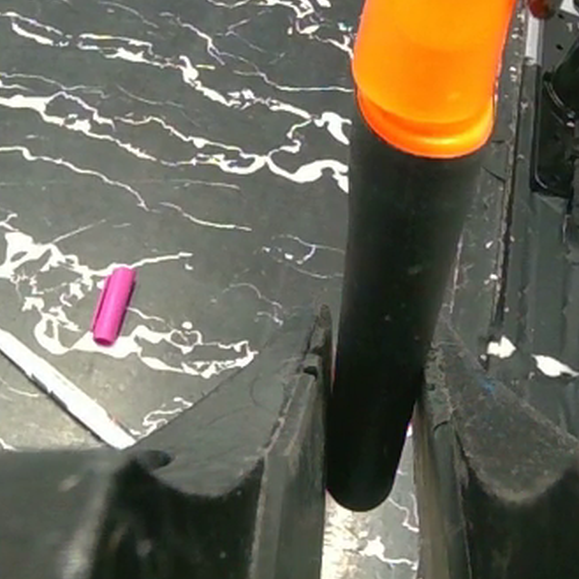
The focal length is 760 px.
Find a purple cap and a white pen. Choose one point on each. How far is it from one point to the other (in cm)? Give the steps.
Purple cap: at (124, 277), depth ≈ 39.8 cm
White pen: at (46, 377), depth ≈ 36.4 cm
Gap in the image plane ≈ 5.3 cm
Depth gap = 39.8 − 36.4 = 3.4 cm
Straight-line distance = √(gap in the image plane² + depth gap²) = √(5.3² + 3.4²) = 6.3 cm
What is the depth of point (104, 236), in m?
0.42
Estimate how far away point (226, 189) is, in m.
0.46
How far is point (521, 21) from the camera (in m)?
0.65
